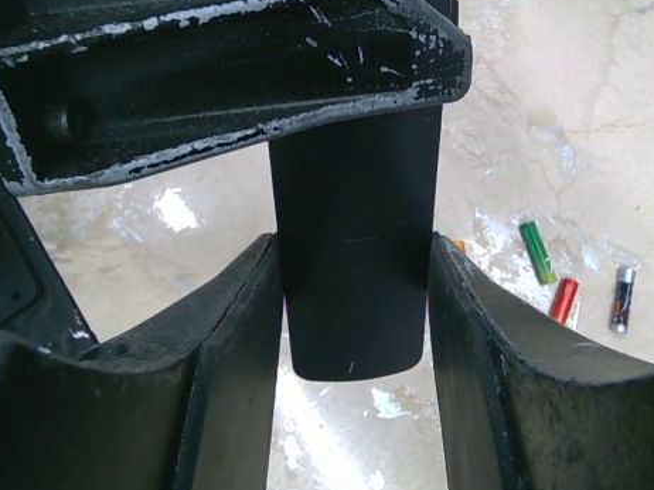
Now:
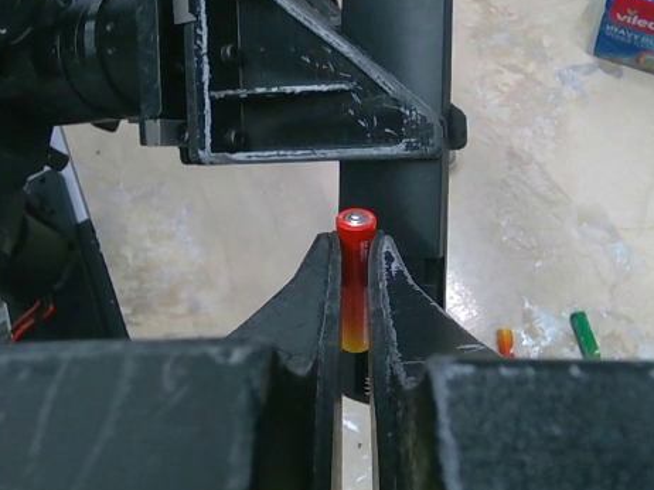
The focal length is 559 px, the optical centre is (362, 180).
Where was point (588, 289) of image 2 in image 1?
[536, 195]
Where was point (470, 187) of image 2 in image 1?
hidden
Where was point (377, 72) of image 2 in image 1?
moved
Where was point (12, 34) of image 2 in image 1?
moved
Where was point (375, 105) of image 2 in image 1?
moved
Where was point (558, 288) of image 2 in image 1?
[507, 195]
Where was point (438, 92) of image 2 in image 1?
moved
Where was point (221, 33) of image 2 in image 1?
moved
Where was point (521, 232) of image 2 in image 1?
[471, 139]
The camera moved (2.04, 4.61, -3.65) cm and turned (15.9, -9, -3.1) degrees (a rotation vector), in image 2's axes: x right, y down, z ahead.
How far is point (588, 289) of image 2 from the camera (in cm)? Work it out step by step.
In image 1: (536, 195)
Lens distortion: small
Corrected for the turn = (536, 195) rotated by (-15.9, 9, 3.1) degrees = (645, 376)
Disparity in y = 376 − 289 = 87 px
Pixels from centre = 376 − 180 = 196 px
Depth = (focal length × move down − pixels from centre × move ahead) ÷ disparity = (559 × 4.61 − 196 × (-3.65)) ÷ 87 = (2576.99 − (-715.4)) ÷ 87 = 3292.39 ÷ 87 = 37.8 cm
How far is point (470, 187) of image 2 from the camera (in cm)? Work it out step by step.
In image 1: hidden, so can't triangulate
Depth by eye ≈ 44.0 cm
